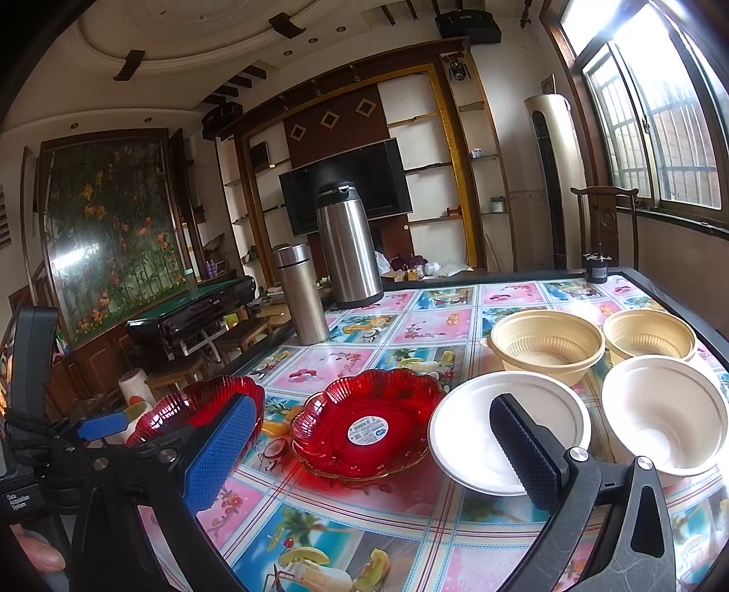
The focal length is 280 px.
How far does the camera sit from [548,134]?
54.99 inches

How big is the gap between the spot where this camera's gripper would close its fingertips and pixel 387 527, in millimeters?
132

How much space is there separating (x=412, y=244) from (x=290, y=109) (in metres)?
1.92

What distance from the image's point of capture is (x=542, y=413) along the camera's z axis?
0.20m

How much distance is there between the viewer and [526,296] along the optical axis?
1.706 feet

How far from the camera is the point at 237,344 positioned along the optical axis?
155.0 cm

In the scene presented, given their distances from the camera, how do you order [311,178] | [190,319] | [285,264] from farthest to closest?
[311,178]
[190,319]
[285,264]

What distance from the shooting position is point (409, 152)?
219.2 cm

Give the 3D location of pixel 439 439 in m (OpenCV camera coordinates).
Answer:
(0.051, 0.096, 0.194)

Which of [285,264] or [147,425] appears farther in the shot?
[285,264]

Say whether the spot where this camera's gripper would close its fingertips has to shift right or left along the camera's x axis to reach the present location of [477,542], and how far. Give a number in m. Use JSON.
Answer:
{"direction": "right", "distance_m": 0.072}

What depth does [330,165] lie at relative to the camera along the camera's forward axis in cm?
234.0

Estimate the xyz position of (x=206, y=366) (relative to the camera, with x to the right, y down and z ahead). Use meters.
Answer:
(-1.034, 0.334, 1.511)

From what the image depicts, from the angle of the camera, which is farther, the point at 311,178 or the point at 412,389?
the point at 311,178

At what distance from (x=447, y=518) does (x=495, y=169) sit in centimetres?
243.4

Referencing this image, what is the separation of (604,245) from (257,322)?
89.12 inches

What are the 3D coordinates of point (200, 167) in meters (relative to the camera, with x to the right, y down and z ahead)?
(-2.351, -1.996, 2.932)

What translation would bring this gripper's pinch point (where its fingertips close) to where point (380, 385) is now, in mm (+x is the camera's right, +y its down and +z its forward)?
(9, 50, 201)

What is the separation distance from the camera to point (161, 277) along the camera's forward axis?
2570 millimetres

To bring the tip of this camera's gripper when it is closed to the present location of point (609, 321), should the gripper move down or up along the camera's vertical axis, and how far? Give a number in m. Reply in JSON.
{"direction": "up", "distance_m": 0.026}

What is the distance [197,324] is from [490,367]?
179.4 cm

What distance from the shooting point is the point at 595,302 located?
1.366ft

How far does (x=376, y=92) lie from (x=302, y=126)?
841mm

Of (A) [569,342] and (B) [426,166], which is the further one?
(B) [426,166]

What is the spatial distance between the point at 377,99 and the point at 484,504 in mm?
2856

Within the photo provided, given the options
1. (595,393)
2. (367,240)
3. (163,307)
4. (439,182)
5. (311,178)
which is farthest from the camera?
(311,178)

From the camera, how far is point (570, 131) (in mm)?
1309
